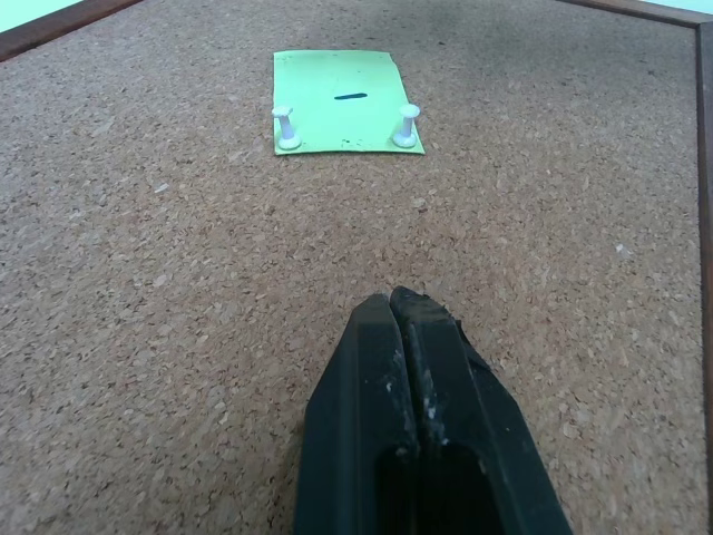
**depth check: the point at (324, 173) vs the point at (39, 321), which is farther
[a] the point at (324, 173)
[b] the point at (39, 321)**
a

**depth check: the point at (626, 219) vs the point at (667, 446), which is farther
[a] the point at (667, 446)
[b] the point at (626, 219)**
b

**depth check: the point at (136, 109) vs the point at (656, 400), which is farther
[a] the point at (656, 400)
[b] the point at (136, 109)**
b

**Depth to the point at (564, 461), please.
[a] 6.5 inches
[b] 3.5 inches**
b

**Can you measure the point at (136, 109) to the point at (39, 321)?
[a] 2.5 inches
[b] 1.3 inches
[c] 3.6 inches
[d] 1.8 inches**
c

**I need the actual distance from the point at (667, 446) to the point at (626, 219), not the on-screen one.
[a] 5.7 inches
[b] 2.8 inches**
b

